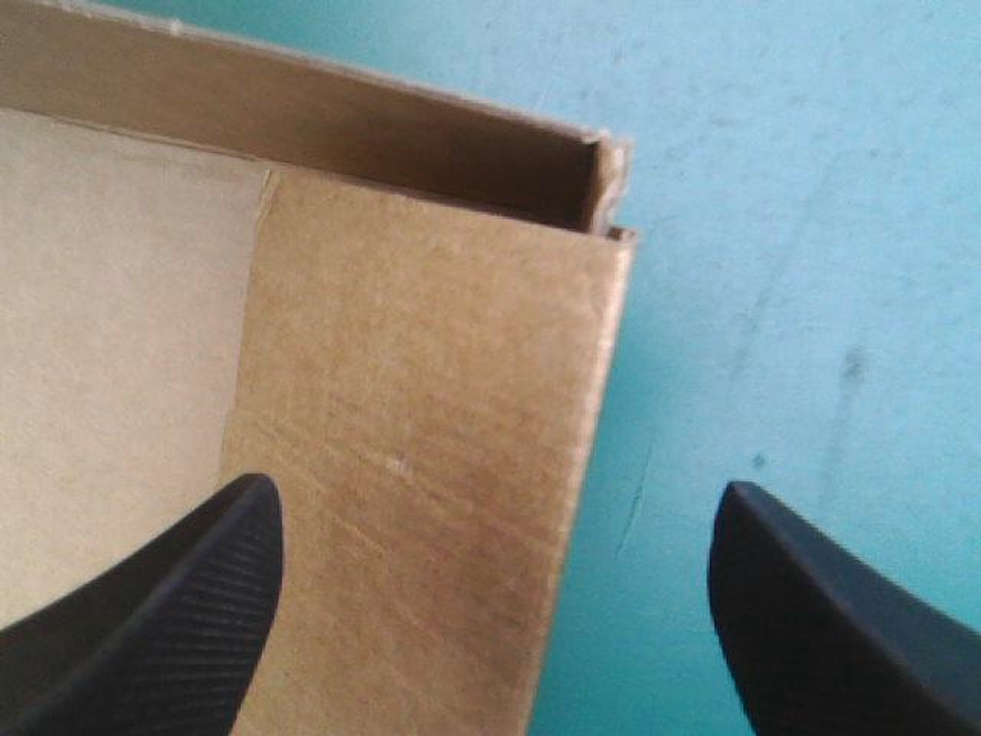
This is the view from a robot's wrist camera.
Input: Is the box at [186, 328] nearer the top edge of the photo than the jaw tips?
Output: yes
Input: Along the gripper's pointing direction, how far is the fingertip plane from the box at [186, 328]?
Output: 0.113 metres
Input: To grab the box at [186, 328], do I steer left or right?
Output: left
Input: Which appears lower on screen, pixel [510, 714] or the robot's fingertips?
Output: pixel [510, 714]
